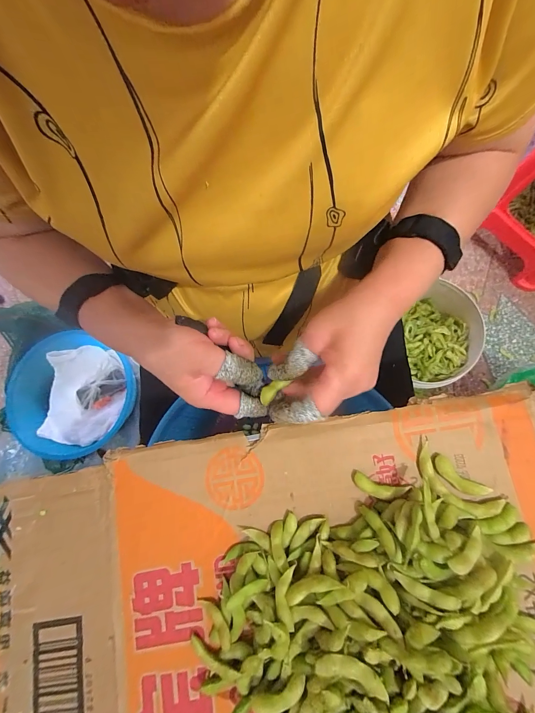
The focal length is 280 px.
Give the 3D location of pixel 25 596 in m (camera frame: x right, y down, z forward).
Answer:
(-0.223, 0.221, 0.261)

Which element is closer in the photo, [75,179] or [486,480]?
[75,179]

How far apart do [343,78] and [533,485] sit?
338mm

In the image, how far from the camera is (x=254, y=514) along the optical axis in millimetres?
262

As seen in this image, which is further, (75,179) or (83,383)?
(83,383)

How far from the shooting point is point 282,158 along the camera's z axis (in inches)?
6.66

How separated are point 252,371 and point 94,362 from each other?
975 mm

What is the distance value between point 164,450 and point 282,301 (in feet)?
0.633

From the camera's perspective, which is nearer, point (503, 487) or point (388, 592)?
point (388, 592)

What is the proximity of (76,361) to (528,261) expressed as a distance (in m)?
1.662

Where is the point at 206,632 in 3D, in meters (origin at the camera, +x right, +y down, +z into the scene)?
(-0.053, 0.240, 0.246)

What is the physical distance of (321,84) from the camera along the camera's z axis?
0.476 feet

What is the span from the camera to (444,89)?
153 mm

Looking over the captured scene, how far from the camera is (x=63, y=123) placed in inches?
6.24

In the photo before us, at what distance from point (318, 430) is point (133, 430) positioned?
951 millimetres

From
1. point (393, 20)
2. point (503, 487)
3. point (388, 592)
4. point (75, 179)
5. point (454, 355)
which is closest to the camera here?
point (393, 20)

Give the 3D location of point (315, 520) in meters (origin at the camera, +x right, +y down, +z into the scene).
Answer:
(0.043, 0.147, 0.255)

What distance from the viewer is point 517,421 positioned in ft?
0.848

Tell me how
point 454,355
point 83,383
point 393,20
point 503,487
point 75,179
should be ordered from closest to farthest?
1. point 393,20
2. point 75,179
3. point 503,487
4. point 454,355
5. point 83,383

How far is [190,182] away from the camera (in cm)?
17.3

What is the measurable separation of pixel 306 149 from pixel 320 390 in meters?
0.159

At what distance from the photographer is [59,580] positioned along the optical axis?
0.846 ft

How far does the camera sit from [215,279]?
26.3 centimetres
